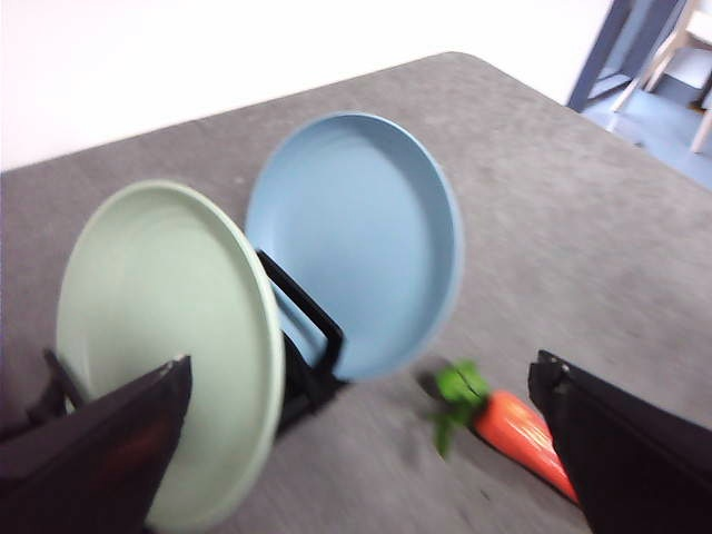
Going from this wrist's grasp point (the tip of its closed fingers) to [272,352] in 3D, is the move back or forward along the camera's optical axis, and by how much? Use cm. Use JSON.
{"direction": "forward", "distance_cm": 14.3}

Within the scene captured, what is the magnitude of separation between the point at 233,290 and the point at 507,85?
750 mm

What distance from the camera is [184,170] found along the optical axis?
1.924 ft

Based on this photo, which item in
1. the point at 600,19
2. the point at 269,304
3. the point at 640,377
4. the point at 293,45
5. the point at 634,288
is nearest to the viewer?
the point at 269,304

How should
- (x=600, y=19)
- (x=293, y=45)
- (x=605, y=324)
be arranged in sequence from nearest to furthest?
(x=605, y=324), (x=293, y=45), (x=600, y=19)

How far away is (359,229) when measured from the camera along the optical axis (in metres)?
0.405

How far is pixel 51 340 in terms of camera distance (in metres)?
0.413

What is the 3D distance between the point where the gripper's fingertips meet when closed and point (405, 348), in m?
0.242

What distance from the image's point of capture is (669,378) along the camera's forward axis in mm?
486

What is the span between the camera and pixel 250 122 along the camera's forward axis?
2.229 ft

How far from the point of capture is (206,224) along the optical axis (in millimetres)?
310

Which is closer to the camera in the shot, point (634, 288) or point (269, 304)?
point (269, 304)

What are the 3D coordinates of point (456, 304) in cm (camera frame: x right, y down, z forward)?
(9.4, 3.7, 51.1)

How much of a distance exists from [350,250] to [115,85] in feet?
1.181

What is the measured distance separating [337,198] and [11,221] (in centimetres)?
32.8

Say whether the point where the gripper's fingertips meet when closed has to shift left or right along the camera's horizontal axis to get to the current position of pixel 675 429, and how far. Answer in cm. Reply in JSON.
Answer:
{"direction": "right", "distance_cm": 4.8}

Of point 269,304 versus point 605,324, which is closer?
point 269,304

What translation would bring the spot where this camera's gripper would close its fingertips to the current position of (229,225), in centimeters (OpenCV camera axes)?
(-7.5, -5.1, 15.2)

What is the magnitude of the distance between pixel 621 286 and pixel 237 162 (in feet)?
1.533

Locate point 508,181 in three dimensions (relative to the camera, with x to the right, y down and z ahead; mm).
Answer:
(195, -115, 680)

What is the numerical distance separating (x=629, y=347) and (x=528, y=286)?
11.2 centimetres

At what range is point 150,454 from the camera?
0.305 feet

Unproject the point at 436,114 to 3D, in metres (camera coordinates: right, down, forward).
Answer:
(0.112, -0.237, 0.778)

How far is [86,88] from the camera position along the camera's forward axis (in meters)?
0.544

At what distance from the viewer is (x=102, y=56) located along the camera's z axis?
536 mm

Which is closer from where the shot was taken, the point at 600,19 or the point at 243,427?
the point at 243,427

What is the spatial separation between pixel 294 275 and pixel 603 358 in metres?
0.308
